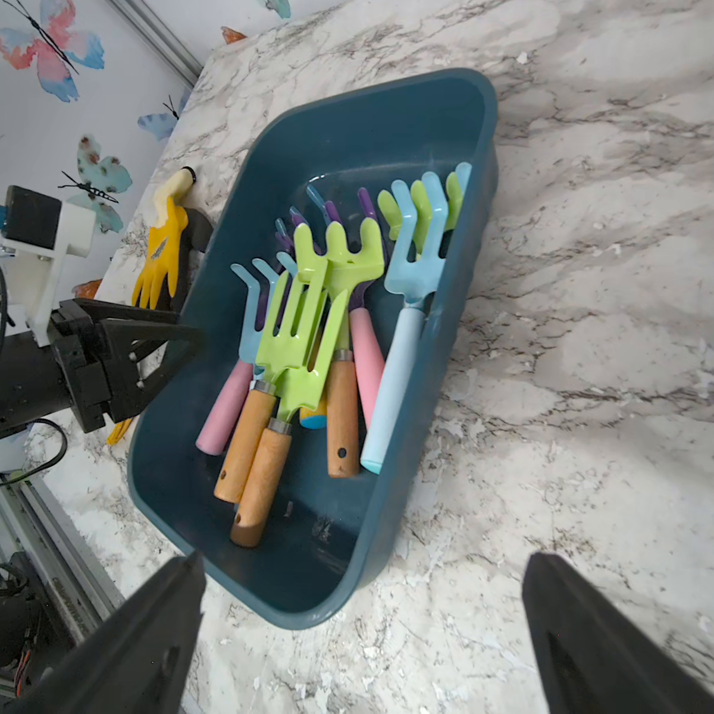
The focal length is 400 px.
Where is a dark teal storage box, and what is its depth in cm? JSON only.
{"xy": [368, 137], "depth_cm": 35.4}
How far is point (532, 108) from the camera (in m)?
0.319
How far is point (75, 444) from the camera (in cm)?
54.0
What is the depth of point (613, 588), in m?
0.205
